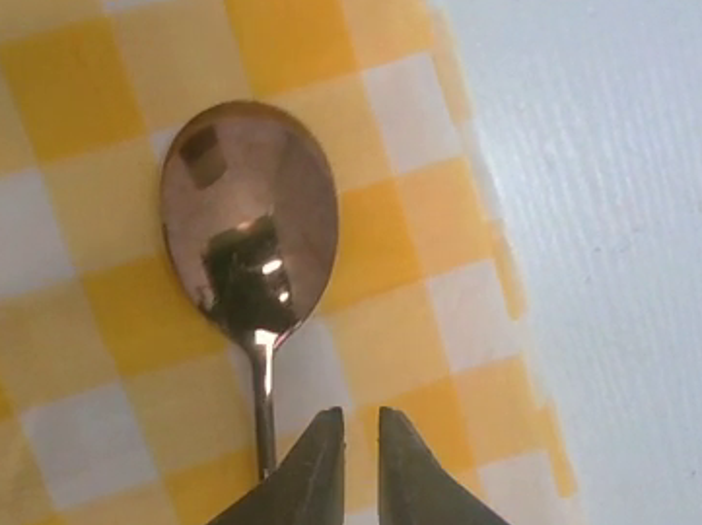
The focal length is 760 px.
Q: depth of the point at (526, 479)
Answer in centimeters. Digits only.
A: 19.5
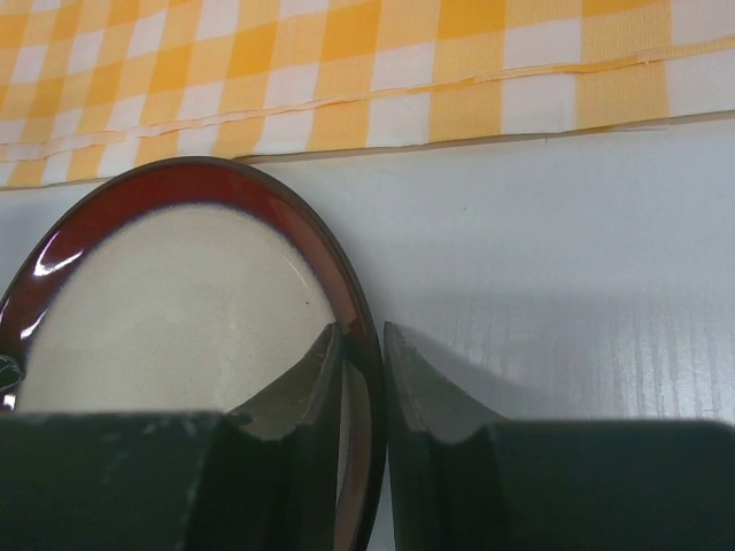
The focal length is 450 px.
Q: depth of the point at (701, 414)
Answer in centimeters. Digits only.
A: 12.0
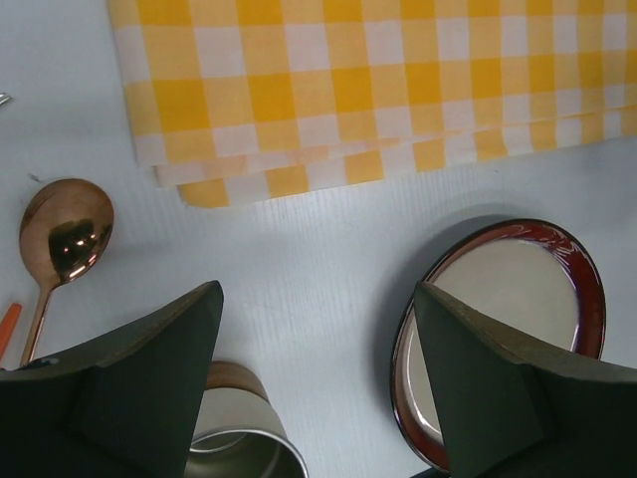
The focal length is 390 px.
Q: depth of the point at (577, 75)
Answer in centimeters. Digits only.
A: 29.9
